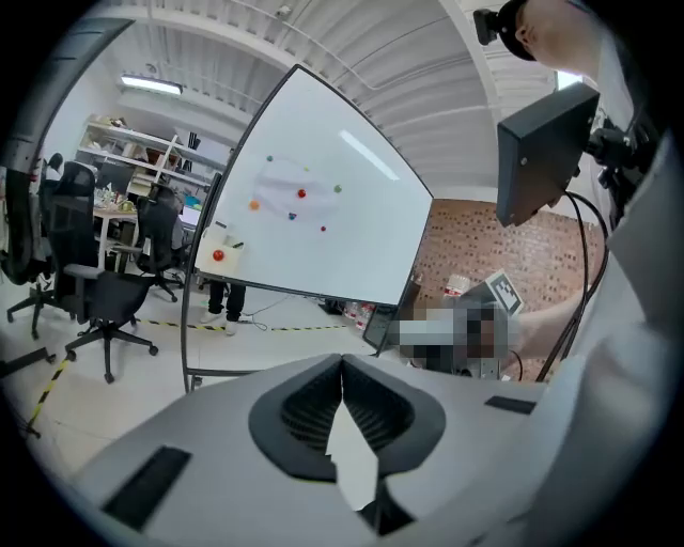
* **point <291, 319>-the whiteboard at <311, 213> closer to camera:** The whiteboard at <311, 213>.
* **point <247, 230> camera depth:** 54 cm.
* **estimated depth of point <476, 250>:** 195 cm.
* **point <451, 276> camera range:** 192 cm.
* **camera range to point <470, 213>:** 204 cm.
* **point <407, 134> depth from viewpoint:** 184 cm.
